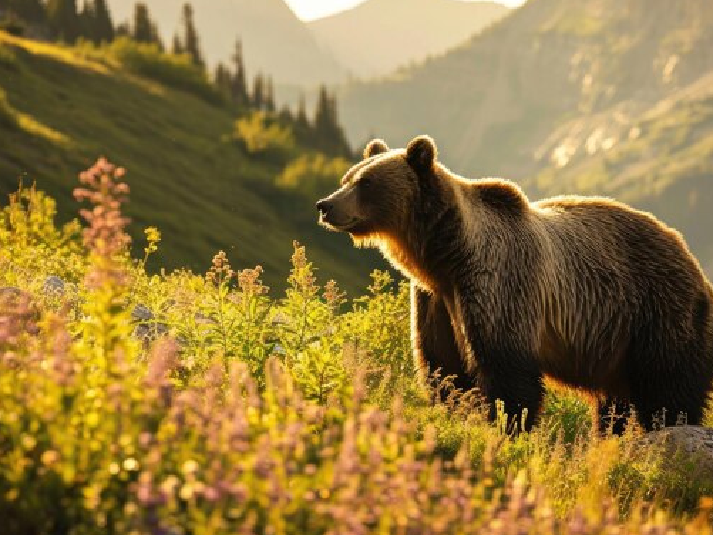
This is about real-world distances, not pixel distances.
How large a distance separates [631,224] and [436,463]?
22.3 feet

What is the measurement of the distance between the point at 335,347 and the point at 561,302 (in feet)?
7.24

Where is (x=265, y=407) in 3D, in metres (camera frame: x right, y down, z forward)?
(-0.41, 0.64, 4.32)

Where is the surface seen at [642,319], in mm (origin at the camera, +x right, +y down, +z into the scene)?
(2816, 511, 9309)

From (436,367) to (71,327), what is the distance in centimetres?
333

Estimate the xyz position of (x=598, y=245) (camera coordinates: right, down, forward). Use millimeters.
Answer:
(2386, -217, 9325)

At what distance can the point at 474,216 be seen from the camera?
27.9ft

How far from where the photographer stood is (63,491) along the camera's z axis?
11.8 ft

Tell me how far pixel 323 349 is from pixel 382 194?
2.49m

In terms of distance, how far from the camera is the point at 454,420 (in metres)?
7.05

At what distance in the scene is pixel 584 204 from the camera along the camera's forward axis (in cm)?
980

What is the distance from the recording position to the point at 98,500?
11.1ft

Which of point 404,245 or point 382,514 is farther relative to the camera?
point 404,245

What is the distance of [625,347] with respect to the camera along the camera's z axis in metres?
9.31

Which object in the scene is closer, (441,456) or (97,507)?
(97,507)

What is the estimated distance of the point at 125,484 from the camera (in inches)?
151

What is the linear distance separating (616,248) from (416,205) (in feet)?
7.58

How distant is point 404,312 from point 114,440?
7.67 m

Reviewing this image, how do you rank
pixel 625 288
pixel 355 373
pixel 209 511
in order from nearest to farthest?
pixel 209 511 < pixel 355 373 < pixel 625 288

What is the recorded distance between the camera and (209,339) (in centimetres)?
759

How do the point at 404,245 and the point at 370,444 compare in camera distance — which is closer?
the point at 370,444

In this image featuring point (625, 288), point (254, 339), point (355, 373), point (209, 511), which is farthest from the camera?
point (625, 288)

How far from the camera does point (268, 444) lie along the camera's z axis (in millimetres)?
3452
